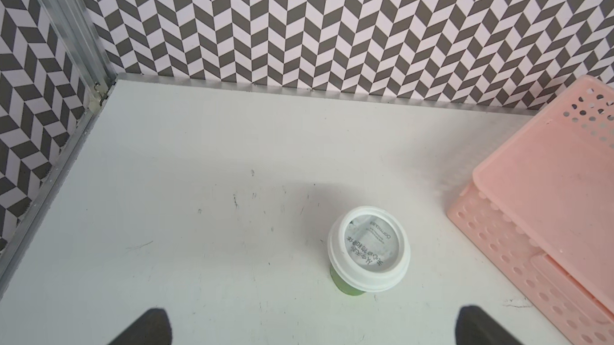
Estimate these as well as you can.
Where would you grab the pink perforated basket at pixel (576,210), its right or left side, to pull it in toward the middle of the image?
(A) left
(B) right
A

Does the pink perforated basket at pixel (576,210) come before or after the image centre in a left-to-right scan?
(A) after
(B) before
A

